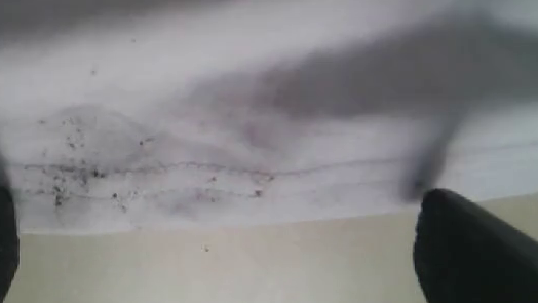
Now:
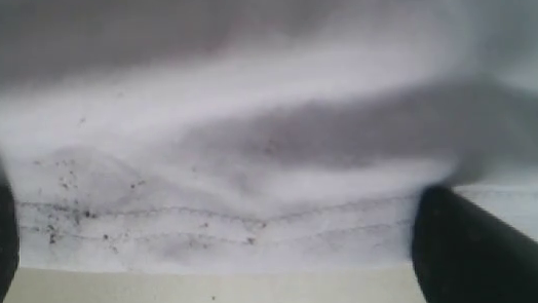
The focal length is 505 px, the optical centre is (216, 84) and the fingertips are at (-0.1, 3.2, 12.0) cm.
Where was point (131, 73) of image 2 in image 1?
[137, 24]
